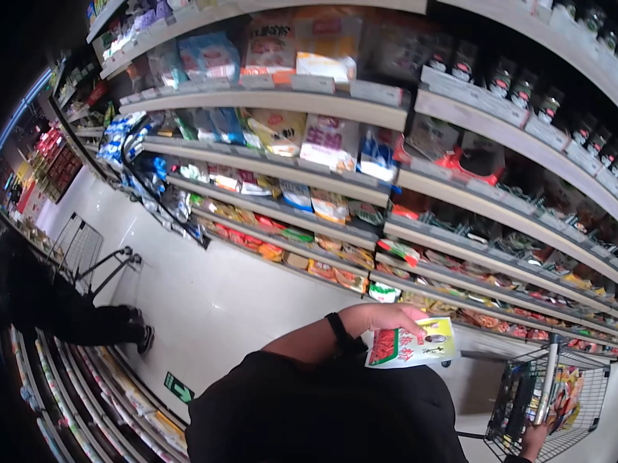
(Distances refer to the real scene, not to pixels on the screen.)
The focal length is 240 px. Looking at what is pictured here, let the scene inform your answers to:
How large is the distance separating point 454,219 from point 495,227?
5.58 inches

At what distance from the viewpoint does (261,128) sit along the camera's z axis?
586mm

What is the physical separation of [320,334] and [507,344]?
5.521 feet

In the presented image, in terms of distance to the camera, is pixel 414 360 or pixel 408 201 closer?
pixel 414 360

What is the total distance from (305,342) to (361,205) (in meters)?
0.507

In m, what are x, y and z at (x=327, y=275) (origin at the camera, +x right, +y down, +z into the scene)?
(0.108, 0.263, 1.382)

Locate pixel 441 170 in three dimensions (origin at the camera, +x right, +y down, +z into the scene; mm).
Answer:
(279, -134, 438)

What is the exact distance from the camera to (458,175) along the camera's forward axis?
432 mm

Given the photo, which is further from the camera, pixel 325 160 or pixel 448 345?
pixel 325 160

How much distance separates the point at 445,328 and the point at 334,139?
0.501 meters

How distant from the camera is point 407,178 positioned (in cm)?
48.0

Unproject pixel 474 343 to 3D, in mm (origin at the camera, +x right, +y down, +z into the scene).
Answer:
(1092, 766, 1177)

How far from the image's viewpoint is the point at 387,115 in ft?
1.164

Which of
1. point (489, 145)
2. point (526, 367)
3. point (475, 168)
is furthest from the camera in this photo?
point (526, 367)

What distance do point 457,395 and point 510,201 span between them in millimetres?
1523

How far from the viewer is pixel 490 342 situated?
117.0cm

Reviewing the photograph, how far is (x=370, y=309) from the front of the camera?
40.1 cm

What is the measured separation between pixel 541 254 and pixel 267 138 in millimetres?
971

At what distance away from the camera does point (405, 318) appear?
1.182ft

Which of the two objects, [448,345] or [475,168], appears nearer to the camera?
[448,345]

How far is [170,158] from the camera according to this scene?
1151mm

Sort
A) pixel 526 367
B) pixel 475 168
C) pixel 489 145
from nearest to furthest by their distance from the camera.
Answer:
pixel 489 145
pixel 475 168
pixel 526 367

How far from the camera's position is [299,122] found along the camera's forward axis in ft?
1.942
